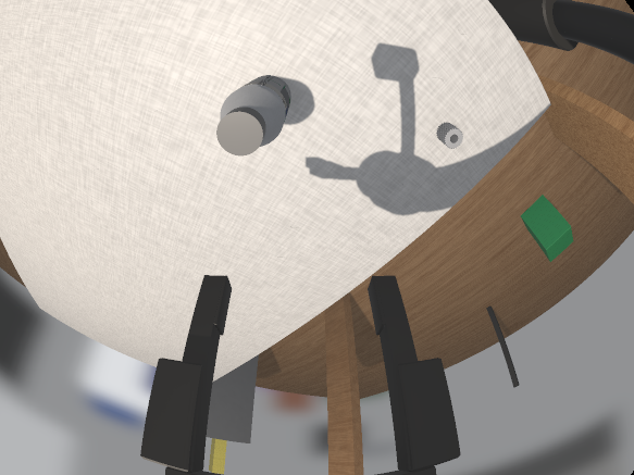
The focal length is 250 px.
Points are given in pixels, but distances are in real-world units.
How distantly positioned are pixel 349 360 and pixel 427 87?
4.976 ft

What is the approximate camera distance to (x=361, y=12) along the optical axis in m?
0.17

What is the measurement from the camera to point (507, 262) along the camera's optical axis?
172.4 cm

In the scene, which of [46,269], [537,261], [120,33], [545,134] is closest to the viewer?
[120,33]

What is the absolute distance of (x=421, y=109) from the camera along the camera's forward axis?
0.791 ft

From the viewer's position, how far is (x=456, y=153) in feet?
0.91

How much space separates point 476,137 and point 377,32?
17.8 centimetres

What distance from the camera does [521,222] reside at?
4.658 feet

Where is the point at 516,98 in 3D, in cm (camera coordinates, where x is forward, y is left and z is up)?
(21.4, -25.9, 17.9)

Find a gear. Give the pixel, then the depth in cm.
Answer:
[447,132], 23.8 cm

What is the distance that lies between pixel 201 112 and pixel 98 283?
21.65 inches

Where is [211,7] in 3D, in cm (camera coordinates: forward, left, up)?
(15.6, 10.0, 23.0)

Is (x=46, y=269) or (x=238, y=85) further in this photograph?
(x=46, y=269)

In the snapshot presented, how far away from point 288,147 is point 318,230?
134 millimetres

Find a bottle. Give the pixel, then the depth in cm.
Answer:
(248, 122), 13.5 cm

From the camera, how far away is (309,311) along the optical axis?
0.51m

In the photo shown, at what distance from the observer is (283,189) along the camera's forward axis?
0.31m

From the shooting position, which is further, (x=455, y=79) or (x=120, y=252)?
(x=120, y=252)

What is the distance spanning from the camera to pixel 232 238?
0.37 metres
